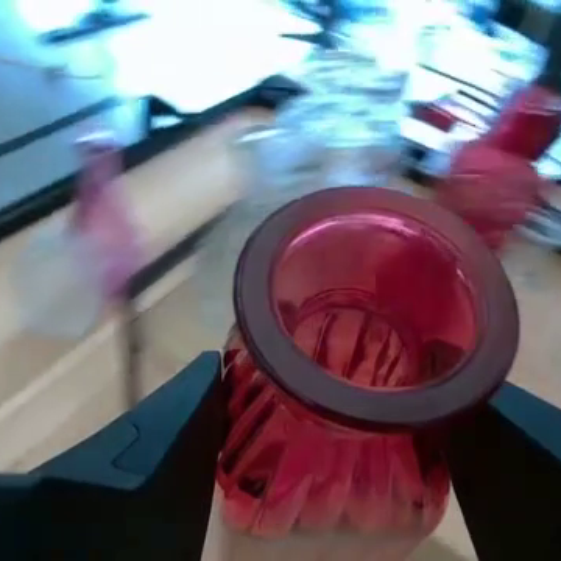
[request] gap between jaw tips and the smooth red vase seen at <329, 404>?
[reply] 38 mm
